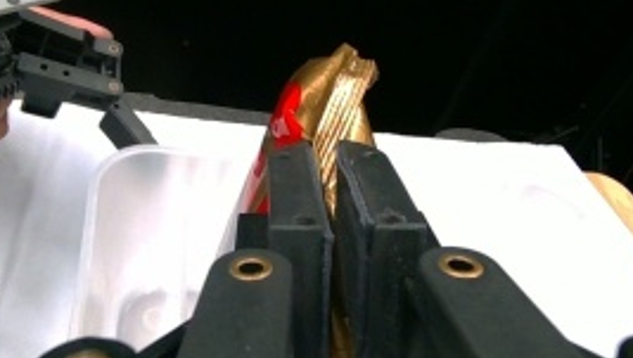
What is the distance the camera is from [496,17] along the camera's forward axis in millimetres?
1214

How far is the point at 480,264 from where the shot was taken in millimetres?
71

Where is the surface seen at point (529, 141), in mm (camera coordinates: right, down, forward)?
(601, -110, 1499)

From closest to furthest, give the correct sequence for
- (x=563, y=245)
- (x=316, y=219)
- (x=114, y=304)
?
(x=316, y=219) < (x=114, y=304) < (x=563, y=245)

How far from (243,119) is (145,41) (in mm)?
311

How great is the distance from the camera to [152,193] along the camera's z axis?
8.79 inches

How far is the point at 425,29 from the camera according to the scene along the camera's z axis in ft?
3.993

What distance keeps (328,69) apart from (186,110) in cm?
120.1

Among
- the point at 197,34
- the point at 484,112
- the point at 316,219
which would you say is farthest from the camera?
the point at 484,112

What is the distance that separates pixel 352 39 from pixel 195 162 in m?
1.060

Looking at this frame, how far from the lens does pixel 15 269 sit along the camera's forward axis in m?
0.254

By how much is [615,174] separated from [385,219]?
1468mm

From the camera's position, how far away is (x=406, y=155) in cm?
40.8

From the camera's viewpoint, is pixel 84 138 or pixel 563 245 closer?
pixel 563 245

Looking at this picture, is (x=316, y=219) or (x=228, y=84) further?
(x=228, y=84)

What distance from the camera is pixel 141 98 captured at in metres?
1.273

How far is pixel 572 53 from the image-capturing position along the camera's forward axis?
1.304 meters

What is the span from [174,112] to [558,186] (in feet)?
3.345

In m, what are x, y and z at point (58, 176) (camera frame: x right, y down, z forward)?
(-0.157, -0.001, 0.302)

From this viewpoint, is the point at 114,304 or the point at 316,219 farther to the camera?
the point at 114,304

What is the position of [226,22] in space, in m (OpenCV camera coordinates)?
(-0.206, -0.359, 1.149)

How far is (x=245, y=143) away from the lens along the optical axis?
1.214 ft

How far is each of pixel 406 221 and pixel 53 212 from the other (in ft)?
0.860
